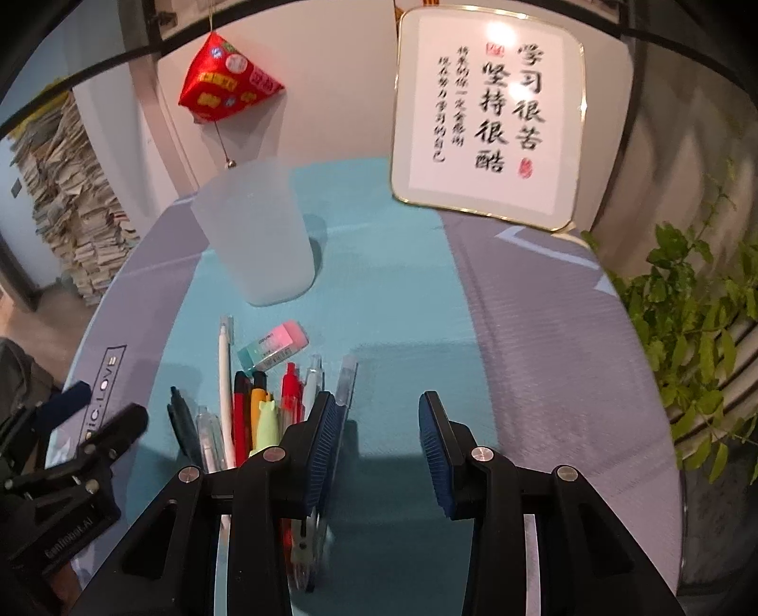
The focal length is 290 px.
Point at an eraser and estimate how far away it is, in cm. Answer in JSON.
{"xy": [272, 344], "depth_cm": 18.5}
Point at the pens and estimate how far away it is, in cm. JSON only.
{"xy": [265, 412], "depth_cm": 15.3}
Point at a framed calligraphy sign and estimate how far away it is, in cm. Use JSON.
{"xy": [491, 109], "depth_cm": 20.7}
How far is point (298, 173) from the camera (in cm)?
36.4
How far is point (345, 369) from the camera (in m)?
0.182
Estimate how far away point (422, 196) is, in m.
0.273
